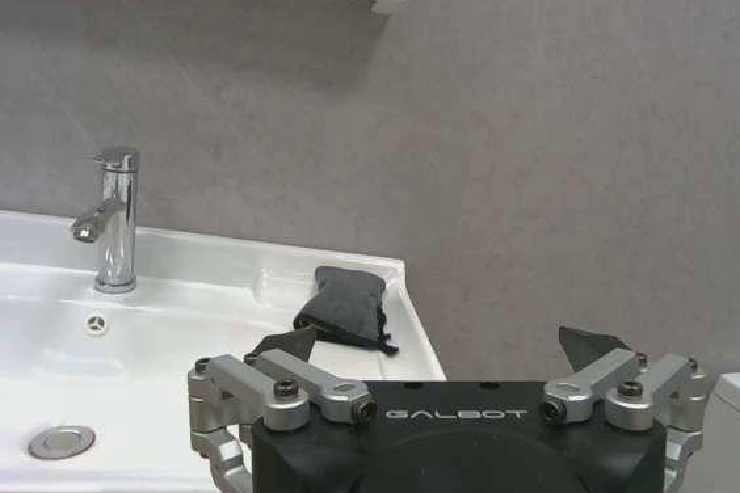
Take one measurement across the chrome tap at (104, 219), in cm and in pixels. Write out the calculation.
Physical size: about 19.0 cm
Edge pixels: (102, 291), (107, 148)
Apparent size = sqrt((107 - 102)^2 + (291 - 148)^2) = 143 px
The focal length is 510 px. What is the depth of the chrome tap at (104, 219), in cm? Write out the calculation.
Distance = focal length * physical size / apparent size = 510 * 19.0 / 143 = 67.8 cm
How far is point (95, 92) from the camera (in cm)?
68.1
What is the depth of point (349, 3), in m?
0.715
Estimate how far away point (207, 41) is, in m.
0.692
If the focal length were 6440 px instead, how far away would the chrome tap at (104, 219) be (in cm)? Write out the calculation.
Distance = focal length * physical size / apparent size = 6440 * 19.0 / 143 = 855.7 cm
